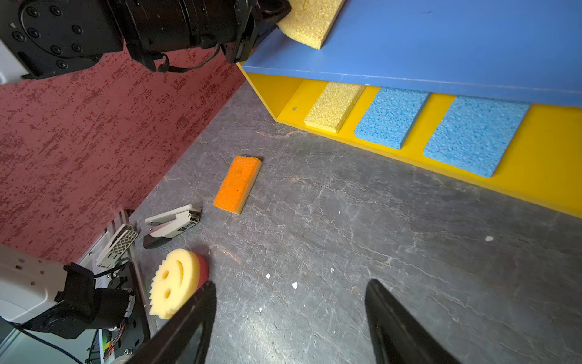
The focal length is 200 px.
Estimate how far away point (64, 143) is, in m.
0.490
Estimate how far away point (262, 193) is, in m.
0.406
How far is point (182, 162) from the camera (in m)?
0.604
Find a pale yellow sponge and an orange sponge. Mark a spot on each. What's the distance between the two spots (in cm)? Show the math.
Pale yellow sponge: pixel (328, 114), depth ~ 38.4 cm
Orange sponge: pixel (245, 167), depth ~ 43.3 cm
Difference in the image plane ~ 18.9 cm
Depth difference = 43.3 - 38.4 = 4.9 cm
Distance = sqrt(difference in the image plane**2 + depth difference**2) = sqrt(18.9**2 + 4.9**2) = 19.5 cm
